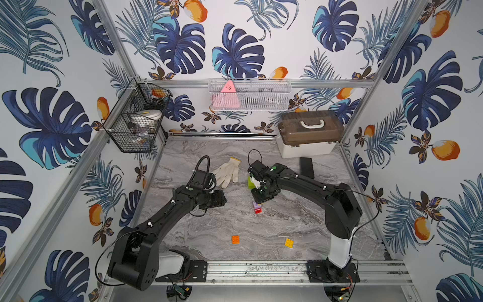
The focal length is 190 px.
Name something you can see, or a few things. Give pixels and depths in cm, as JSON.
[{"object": "yellow small lego brick", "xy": [289, 242], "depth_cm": 82.9}, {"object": "black wire basket", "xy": [134, 122], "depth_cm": 82.5}, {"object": "pink triangle object", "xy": [228, 99], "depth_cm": 88.5}, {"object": "aluminium base rail", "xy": [190, 273], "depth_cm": 75.1}, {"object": "white knit work glove", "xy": [223, 175], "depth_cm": 105.3}, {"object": "brown lid tool box", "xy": [310, 132], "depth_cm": 99.7}]
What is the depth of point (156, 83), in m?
0.95
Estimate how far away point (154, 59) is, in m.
0.87
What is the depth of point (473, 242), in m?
0.54
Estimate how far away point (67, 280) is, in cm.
58.0
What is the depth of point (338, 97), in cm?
103.5
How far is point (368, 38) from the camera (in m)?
0.80
